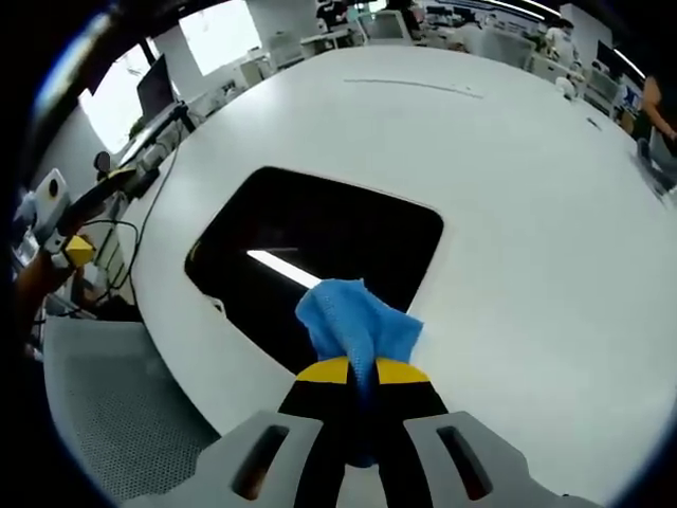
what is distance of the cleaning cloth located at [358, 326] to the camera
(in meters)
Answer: Around 0.109 m
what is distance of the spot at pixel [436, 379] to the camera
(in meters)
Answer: Around 0.117 m
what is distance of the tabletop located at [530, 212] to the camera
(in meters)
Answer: Around 0.157 m
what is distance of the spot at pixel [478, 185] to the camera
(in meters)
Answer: Around 0.181 m
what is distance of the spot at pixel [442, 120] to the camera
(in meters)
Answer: Around 0.246 m
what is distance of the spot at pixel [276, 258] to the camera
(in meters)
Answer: Around 0.176 m
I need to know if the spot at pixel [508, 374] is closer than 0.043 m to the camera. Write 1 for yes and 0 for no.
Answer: 0
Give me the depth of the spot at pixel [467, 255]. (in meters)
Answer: Around 0.152 m
